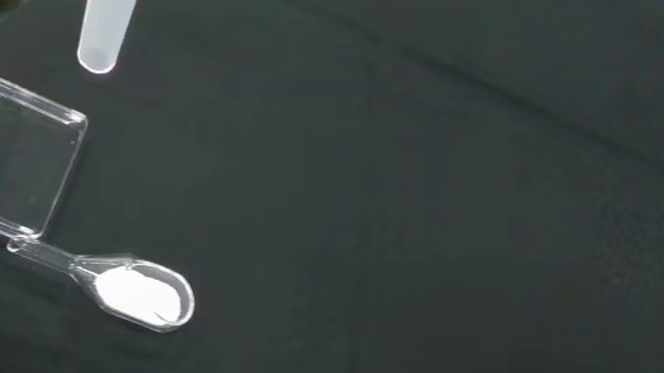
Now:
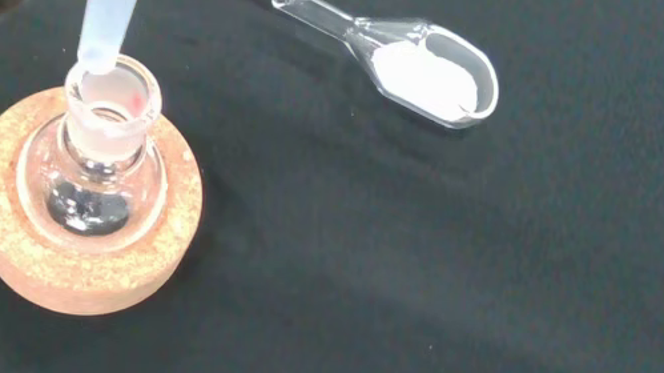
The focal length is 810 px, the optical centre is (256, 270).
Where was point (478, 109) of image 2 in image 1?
[180, 316]
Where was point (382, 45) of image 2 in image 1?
[98, 275]
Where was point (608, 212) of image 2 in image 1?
out of view
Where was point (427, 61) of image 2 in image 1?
[140, 280]
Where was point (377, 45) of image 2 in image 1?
[94, 275]
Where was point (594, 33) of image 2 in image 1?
[271, 244]
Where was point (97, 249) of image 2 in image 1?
out of view
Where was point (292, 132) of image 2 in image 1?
[29, 348]
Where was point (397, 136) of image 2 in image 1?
[118, 341]
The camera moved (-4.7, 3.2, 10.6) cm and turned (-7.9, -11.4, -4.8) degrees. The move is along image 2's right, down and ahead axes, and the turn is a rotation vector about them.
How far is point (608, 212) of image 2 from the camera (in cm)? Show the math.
Match in image 1: out of view, so can't triangulate
Depth by eye ≈ 37.3 cm
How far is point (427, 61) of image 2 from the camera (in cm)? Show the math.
Match in image 1: (140, 280)
Lens distortion: small
With the camera's turn undone = (140, 280) rotated by (7.9, 11.4, 4.8) degrees = (306, 165)
Disparity in x = 306 - 427 = -121 px
Pixels from centre = 306 - 256 = 50 px
Depth = (focal length * move right - pixels from centre * move ahead) / disparity = (810 * (-4.7) - 50 * 10.6) / (-121) = (-3807 - 530) / (-121) = -4337 / (-121) = 35.8 cm
